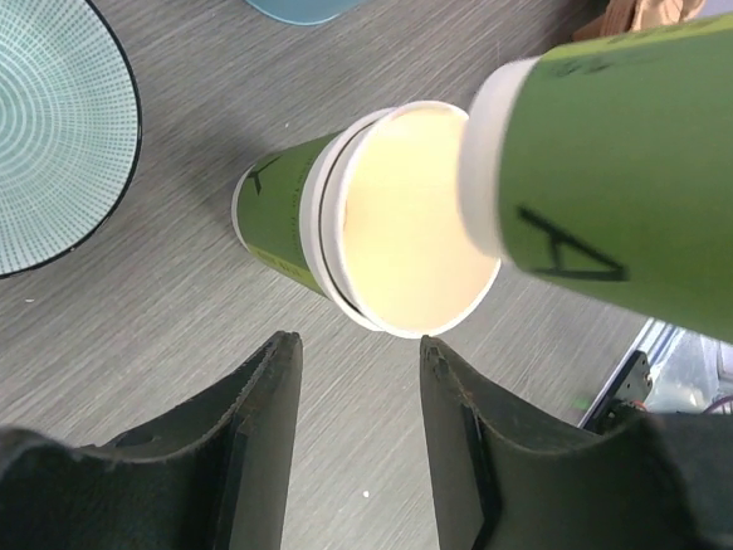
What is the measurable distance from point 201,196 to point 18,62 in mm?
93

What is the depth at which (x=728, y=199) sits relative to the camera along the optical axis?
8.3 centimetres

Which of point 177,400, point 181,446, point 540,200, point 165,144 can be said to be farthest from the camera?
point 177,400

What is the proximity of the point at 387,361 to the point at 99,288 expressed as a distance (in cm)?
19.3

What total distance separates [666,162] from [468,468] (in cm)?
6.6

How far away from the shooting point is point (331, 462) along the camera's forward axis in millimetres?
334

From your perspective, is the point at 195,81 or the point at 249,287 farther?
the point at 249,287

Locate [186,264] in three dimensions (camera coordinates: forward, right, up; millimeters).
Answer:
(257, -93, 5)

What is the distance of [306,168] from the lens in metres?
0.189

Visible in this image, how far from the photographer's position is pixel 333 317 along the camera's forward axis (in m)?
0.318

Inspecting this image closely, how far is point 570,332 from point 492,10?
310mm

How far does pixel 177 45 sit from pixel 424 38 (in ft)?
0.540

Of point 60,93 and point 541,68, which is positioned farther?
point 60,93

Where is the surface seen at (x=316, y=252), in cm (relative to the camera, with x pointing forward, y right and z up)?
(17.5, -1.8, 0.8)

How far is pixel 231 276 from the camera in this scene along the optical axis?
0.272 meters

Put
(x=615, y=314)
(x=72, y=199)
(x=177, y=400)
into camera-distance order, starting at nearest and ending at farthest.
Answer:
1. (x=72, y=199)
2. (x=177, y=400)
3. (x=615, y=314)

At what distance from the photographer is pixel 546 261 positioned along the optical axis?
12.3cm

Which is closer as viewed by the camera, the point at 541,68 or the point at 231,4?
the point at 541,68

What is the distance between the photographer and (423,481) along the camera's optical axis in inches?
15.51

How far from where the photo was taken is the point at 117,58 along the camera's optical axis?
0.174 meters

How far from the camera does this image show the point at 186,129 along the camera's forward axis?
0.808ft

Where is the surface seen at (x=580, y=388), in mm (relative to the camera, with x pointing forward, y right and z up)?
(528, 231, -122)

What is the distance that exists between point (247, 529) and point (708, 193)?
0.096 meters
